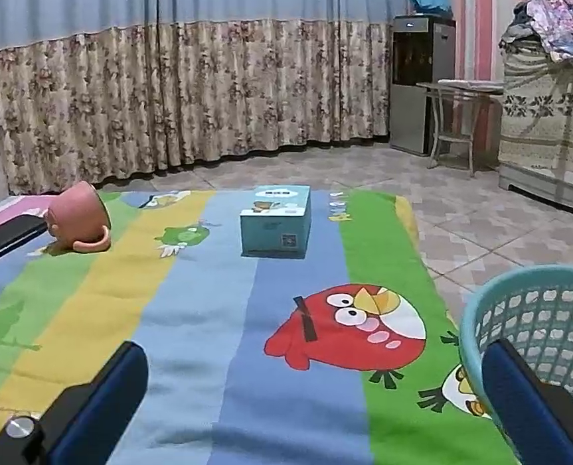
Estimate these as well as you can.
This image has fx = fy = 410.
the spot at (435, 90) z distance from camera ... 252 cm
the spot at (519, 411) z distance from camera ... 8 cm
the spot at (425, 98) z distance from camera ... 264 cm
